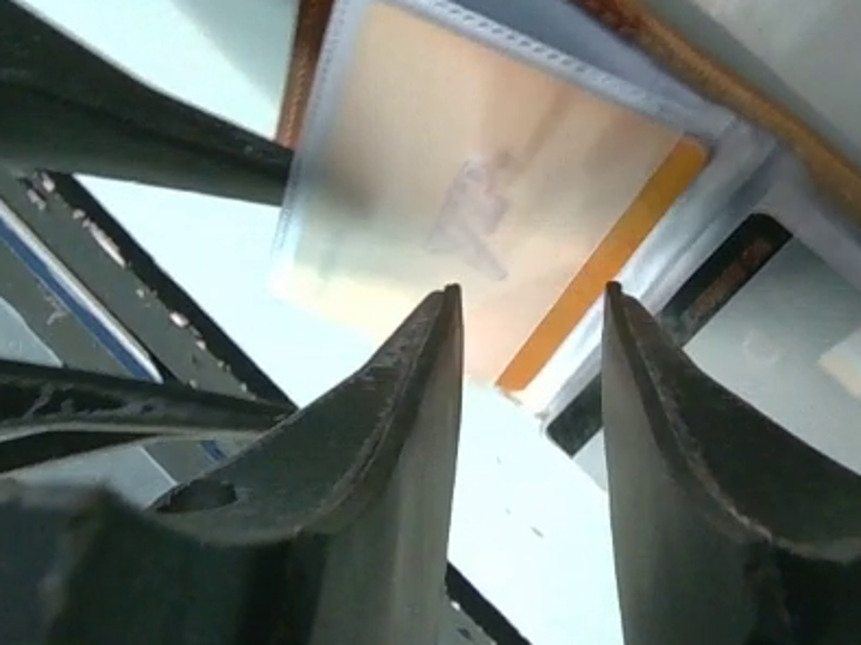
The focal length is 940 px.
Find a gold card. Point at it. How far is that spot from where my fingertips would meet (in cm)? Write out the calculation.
Where the fingertips would meet: pixel (530, 309), depth: about 14.9 cm
Gold card: pixel (489, 181), depth: about 15.5 cm
Forward = object depth - fingertip depth = 15.5 - 14.9 = 0.6 cm
Right of the fingertips: about -0.7 cm
Down from the fingertips: about -2.0 cm
Total distance = sqrt(forward^2 + right^2 + down^2) = sqrt(0.6^2 + (-0.7)^2 + (-2.0)^2) = 2.2 cm
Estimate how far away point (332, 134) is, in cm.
15.7
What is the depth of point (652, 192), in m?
0.144
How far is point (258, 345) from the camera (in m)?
0.283
